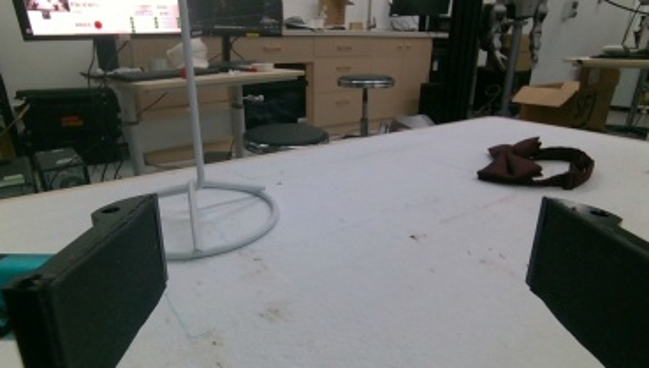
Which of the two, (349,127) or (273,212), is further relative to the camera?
(349,127)

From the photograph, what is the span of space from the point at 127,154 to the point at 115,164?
4.26 inches

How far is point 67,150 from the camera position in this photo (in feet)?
5.277

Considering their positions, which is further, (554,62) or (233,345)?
(554,62)

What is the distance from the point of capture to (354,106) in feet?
10.929

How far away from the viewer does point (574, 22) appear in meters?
3.827

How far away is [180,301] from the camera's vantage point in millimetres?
210

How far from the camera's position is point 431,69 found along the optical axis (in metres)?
3.683

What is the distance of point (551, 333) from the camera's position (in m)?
0.194

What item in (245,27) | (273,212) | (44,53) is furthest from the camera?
(44,53)

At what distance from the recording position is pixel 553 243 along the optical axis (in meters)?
0.088

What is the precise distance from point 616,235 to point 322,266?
18.8 centimetres

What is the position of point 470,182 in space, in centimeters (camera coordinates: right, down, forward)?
(14.9, -0.2, 39.8)

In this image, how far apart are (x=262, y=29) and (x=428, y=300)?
1.978 metres

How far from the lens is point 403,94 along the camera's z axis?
11.752 ft

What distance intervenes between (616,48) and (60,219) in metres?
2.357

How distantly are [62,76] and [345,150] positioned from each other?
9.346ft

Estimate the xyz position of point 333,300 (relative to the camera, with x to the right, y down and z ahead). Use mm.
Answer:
(5, 65, 214)

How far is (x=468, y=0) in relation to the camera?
1575 mm

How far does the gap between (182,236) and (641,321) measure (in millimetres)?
268

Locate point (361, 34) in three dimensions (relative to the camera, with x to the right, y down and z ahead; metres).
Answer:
(0.297, -1.218, 3.143)

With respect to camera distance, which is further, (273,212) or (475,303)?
(273,212)

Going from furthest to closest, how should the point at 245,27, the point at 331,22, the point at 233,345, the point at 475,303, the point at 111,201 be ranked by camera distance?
the point at 331,22 > the point at 245,27 > the point at 111,201 > the point at 475,303 > the point at 233,345
